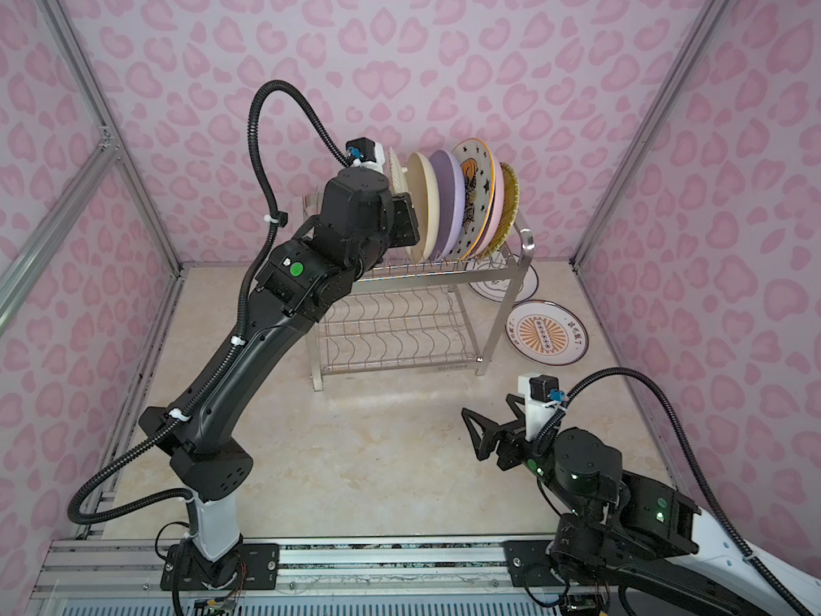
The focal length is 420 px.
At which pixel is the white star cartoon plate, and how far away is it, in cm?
(476, 154), 72.9 cm
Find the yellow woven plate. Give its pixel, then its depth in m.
(515, 186), 0.701 m
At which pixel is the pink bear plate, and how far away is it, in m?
(499, 209), 0.677 m
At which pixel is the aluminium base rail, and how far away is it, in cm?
(339, 575), 74.2 cm
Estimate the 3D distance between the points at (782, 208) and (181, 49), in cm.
110.4
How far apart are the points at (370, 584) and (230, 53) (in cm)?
102.8
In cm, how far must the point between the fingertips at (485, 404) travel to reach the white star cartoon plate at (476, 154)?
42.6
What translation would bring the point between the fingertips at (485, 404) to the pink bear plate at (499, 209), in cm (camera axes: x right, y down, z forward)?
1.3, -31.9, -2.7
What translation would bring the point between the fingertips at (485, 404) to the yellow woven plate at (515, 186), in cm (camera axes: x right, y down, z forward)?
4.8, -36.1, -0.3
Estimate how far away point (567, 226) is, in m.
1.179
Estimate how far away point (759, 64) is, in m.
0.712
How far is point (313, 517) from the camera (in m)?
0.808
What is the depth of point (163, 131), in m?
0.956
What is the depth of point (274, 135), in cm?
97.4
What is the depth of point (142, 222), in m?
1.100
